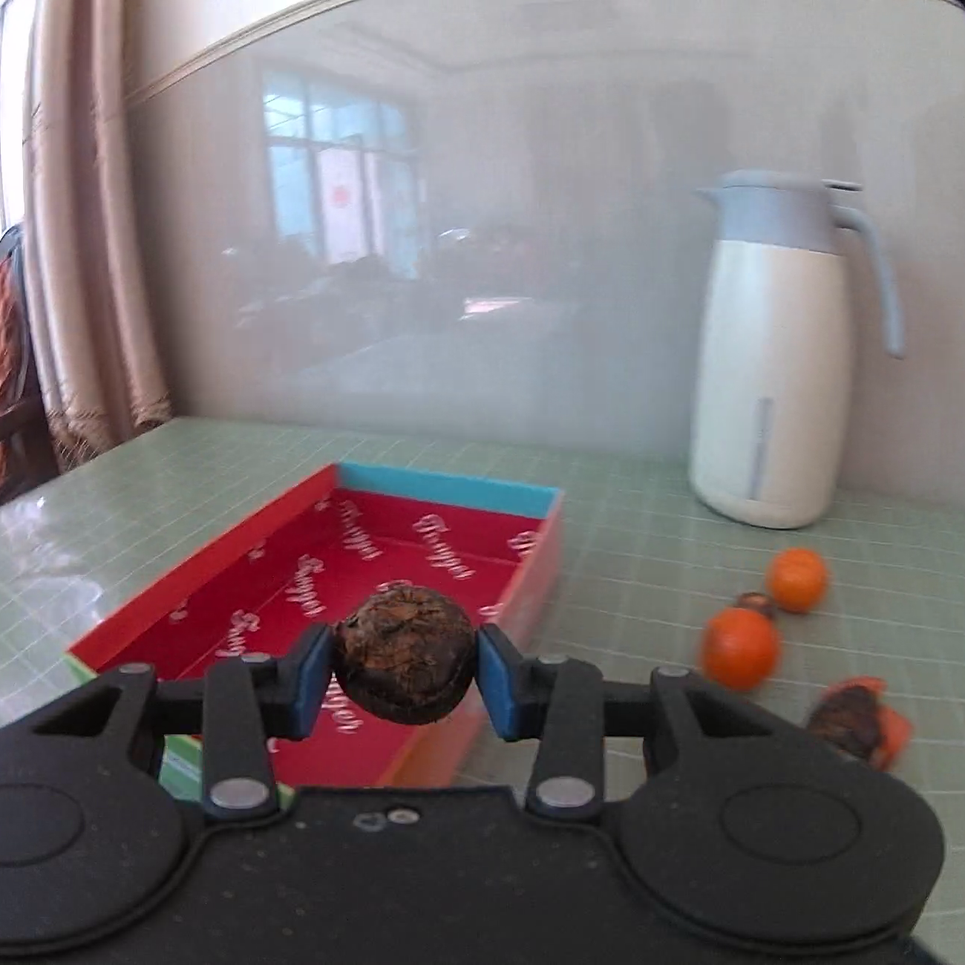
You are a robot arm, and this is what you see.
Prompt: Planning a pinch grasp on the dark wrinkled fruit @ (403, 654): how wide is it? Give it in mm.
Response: 31

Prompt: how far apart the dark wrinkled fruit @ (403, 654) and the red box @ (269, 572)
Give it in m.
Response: 0.252

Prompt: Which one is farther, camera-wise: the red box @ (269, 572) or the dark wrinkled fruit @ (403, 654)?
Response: red box

